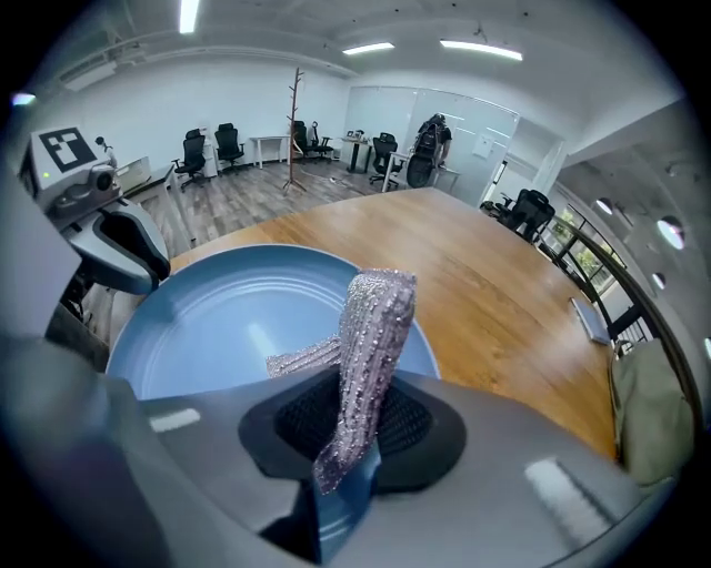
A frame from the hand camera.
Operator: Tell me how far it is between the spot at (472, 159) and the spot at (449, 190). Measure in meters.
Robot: 0.888 m
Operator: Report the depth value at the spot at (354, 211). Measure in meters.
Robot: 0.323 m
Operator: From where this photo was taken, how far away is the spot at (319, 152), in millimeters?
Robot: 4127 mm
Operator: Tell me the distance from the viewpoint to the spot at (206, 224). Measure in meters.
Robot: 1.498 m
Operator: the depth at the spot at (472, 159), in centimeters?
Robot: 248.3 cm
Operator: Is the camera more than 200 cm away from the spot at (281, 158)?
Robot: yes
